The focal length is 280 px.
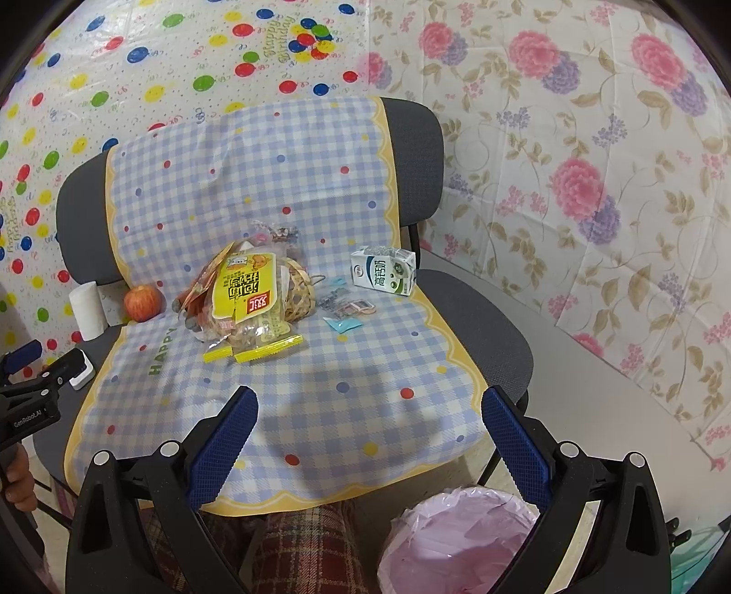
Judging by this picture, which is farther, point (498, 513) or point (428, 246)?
point (428, 246)

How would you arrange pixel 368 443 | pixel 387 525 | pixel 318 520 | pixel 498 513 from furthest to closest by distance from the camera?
pixel 387 525 > pixel 498 513 > pixel 318 520 > pixel 368 443

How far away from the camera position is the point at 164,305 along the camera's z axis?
465 mm

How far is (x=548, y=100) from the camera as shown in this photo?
31.6 cm

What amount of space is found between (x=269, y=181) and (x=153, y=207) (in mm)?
228

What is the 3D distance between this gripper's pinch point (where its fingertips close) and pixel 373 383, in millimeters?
198

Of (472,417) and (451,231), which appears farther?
(451,231)

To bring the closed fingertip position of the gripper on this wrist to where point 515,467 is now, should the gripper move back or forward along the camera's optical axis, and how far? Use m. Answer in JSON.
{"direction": "back", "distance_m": 0.055}

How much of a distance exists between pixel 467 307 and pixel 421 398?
7.69 inches

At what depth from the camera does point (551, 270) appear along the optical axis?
46.2 centimetres

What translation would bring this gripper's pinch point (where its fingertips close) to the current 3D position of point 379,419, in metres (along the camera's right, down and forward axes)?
(0.011, 0.077, 0.153)

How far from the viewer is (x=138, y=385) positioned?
289 mm

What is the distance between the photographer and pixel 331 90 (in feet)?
1.961

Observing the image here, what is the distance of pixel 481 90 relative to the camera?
0.411 m

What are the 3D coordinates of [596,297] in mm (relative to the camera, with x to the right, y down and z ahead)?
(420, -26, 393)

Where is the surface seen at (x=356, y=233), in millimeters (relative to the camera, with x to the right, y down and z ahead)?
(-23, -150, 526)

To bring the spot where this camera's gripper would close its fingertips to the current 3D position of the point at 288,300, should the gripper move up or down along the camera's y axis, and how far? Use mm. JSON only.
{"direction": "up", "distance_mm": 50}

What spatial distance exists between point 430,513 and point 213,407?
13.65 inches

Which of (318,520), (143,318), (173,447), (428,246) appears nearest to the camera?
(173,447)

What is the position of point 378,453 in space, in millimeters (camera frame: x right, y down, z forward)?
(11, 147, 264)

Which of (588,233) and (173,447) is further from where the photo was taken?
(588,233)

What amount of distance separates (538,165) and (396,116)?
285mm

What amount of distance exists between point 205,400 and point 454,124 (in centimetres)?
68.4

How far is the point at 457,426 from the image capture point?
0.921 ft

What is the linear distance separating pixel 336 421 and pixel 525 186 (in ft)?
1.693

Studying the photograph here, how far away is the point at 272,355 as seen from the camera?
347 mm

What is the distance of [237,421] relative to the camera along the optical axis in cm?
8.9
